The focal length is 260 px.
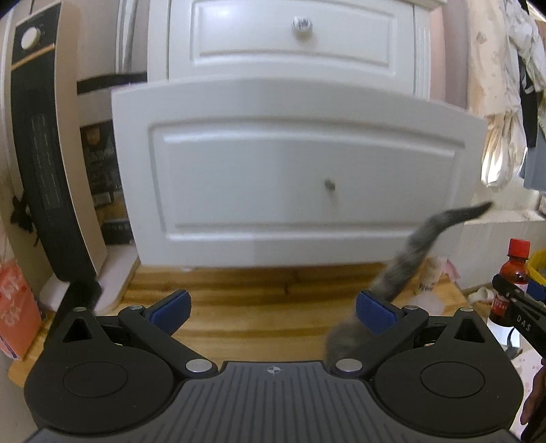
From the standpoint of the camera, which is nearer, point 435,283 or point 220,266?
point 220,266

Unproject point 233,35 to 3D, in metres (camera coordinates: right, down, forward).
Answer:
(-0.057, -0.287, 0.293)

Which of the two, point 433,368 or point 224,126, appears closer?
point 433,368

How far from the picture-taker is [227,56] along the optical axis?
30.9cm

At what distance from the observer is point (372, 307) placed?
0.388 ft

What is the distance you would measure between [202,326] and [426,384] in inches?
14.95

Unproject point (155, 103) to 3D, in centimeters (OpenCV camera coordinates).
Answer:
(-10.0, -10.9, 18.3)

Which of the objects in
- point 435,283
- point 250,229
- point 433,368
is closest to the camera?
point 433,368

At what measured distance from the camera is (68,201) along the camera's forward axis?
1.054ft

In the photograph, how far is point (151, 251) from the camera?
0.835ft

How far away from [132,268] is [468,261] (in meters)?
1.559

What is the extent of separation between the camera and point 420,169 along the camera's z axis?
22.8cm

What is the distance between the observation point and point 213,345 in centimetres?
34.5

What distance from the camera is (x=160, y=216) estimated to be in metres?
0.237

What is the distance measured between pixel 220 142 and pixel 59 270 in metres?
0.437

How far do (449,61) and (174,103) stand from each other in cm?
104.0

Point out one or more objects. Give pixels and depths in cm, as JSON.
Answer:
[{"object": "wooden floor", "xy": [238, 293], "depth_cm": 44.4}]

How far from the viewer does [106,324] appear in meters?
0.080
